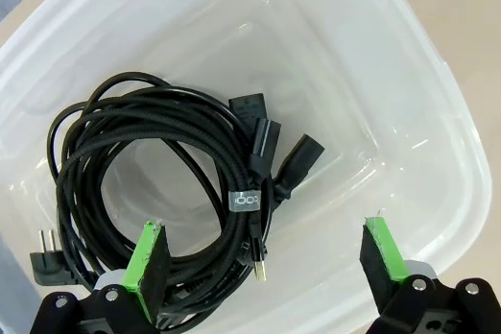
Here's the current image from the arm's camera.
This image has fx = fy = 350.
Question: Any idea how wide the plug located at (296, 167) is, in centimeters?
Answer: It measures about 1.6 cm.

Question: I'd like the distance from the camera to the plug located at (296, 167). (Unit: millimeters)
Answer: I'd say 219 mm.

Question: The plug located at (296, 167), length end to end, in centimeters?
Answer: 4.3 cm.

